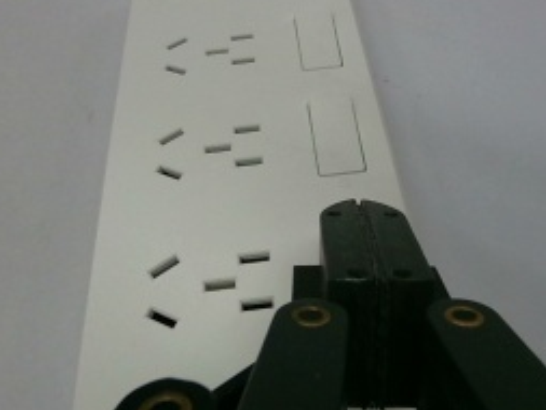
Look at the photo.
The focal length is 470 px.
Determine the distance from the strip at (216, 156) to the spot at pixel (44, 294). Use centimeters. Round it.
7 centimeters

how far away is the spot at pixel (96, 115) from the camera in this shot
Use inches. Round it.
7 inches

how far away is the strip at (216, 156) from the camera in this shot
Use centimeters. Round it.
14 centimeters

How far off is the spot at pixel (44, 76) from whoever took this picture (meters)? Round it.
0.20 meters

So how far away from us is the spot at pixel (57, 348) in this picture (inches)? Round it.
6 inches

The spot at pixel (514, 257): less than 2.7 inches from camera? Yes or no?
No

